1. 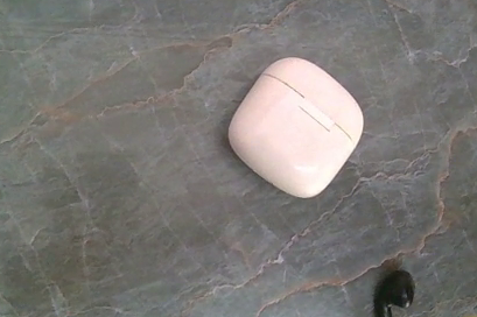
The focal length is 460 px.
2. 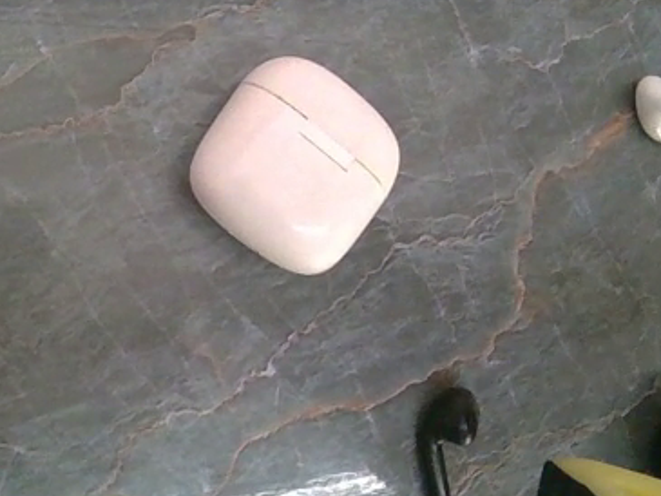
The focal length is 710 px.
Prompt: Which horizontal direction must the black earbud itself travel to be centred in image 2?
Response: Left.

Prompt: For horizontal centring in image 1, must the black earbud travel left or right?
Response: Left.

